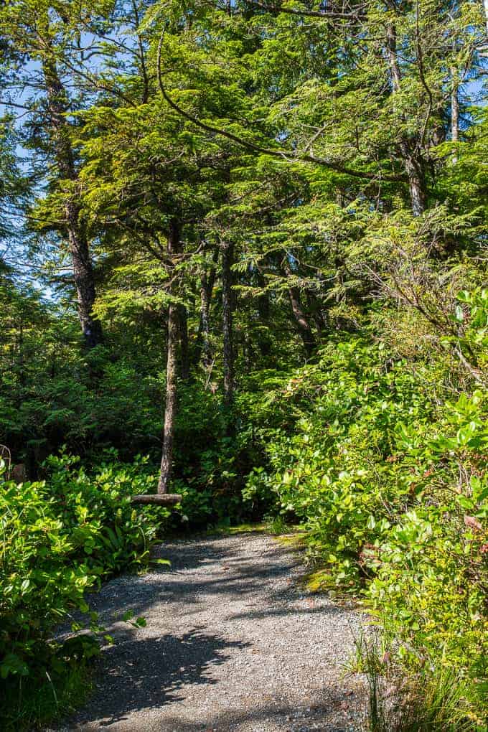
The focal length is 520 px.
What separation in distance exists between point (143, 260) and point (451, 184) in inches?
179

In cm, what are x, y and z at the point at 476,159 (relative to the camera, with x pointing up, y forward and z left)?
(279, 705, -314)

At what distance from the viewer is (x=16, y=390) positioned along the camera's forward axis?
7.94m

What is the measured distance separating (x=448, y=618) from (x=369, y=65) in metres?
6.62

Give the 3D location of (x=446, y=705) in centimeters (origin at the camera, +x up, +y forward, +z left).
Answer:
(-145, 222, -87)

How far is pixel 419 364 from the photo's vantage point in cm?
405

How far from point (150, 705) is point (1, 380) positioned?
6443mm

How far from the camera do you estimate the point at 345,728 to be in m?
2.38

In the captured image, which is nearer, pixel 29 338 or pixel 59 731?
pixel 59 731

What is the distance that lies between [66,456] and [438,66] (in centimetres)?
619

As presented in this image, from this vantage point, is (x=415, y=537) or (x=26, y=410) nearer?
(x=415, y=537)

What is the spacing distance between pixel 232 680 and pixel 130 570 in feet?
8.73

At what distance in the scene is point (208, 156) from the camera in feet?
22.5

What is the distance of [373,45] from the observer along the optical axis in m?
6.27

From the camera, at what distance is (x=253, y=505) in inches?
296

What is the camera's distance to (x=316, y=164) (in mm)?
7293

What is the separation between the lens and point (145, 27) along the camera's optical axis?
461cm

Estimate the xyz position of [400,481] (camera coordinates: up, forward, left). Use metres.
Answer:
(-0.84, 3.77, -1.13)

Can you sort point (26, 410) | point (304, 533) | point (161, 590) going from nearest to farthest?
point (161, 590) < point (304, 533) < point (26, 410)

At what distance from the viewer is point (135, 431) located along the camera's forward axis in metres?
7.83

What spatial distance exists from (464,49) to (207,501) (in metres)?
6.33

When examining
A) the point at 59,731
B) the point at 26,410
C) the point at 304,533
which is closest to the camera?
the point at 59,731

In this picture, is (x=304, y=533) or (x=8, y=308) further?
(x=8, y=308)
